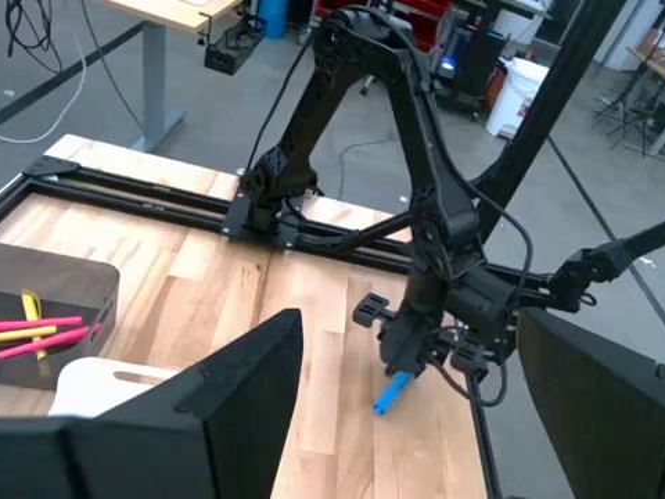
- From the table at <340, 430>, how far is point <194, 434>? In centimeters, please. Tell me briefly.
- The estimated distance from point <194, 434> to the table at <340, 430> is 56 cm.
- Find the distance between the table at <340, 430> and the camera. In centimeters, please. Tell me briefly.
- The camera is separated from the table at <340, 430> by 58 cm.
- Please tell me the depth of point <38, 83> as seen from the camera. In centimeters, please. Tell me briefly.
- The range from the camera to point <38, 83> is 269 cm.
- How far are point <49, 136> and point <604, 81> from each other? In centimeters, please. Tell me briefly.
- The segment joining point <49, 136> and point <604, 81> has a length of 572 cm.
- Looking at this photo, what's the depth of point <445, 451>? In centimeters, please. Tell me briefly.
- The range from the camera to point <445, 451> is 58 cm.
- Given 7 cm, is point <194, 434> nearer the camera than that? True or false?
- True.
- Of point <604, 81> and point <241, 61>, is the latter farther from the camera? True or false?
- False.
